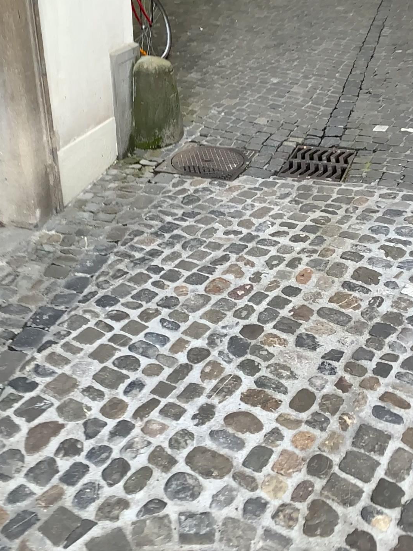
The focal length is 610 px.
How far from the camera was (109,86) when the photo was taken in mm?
3605

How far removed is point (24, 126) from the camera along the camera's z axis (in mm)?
2972

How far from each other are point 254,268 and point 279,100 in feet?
7.75

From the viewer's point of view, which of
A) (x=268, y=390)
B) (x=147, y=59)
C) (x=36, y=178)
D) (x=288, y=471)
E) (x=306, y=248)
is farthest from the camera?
(x=147, y=59)

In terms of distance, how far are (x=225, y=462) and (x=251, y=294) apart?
0.89 metres

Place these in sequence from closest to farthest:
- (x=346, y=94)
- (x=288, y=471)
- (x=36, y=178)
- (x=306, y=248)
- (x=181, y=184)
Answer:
(x=288, y=471) → (x=306, y=248) → (x=36, y=178) → (x=181, y=184) → (x=346, y=94)

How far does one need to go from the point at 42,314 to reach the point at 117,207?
1.03 meters

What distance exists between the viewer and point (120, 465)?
1.83 meters

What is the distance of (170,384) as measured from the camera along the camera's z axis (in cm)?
213

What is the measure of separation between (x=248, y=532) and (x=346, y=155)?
2.74m

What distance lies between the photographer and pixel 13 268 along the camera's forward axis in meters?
2.83

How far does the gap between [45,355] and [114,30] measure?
209cm

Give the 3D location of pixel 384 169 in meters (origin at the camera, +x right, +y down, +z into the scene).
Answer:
(1.06, -0.63, 3.64)

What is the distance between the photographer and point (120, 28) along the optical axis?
3.51m

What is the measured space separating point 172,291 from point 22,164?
1079 mm

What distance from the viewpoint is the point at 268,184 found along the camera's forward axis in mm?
3582

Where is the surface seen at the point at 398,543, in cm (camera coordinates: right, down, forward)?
(48, 67, 159)

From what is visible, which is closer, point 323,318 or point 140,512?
point 140,512

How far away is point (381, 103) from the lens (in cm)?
451

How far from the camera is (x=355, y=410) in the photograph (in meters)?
1.98

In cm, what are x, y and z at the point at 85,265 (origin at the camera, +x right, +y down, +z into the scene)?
(-56, -5, 285)

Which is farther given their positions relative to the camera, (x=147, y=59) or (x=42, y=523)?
(x=147, y=59)

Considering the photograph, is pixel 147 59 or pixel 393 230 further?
pixel 147 59
